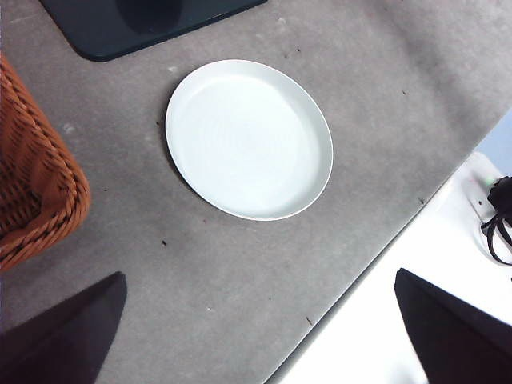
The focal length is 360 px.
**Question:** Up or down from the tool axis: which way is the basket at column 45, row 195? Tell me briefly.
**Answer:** The gripper should go down.

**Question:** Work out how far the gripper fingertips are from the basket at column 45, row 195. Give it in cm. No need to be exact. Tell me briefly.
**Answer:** It's 24 centimetres.

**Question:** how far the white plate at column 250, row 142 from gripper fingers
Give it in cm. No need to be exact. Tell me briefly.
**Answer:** roughly 29 centimetres

